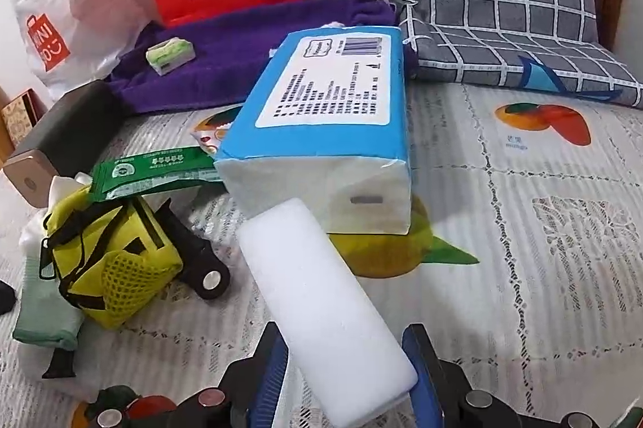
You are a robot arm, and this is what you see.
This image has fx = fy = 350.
In this gripper camera view, is the white sponge block @ <355, 368> narrow enough to fit between fingers that open to 5 cm?
[A] Yes
[B] No
[A]
To reach the green pack, does the white sponge block @ <355, 368> need to go left or right, judging by the image?
[A] left
[B] right
[A]
Seen from the camera, does the white sponge block @ <355, 368> appear closer or farther than the green pack?
[A] closer
[B] farther
[A]
If the robot picked up the white sponge block @ <355, 368> and carried it over to the green pack, would it move up or down in the image?
[A] down
[B] up
[B]
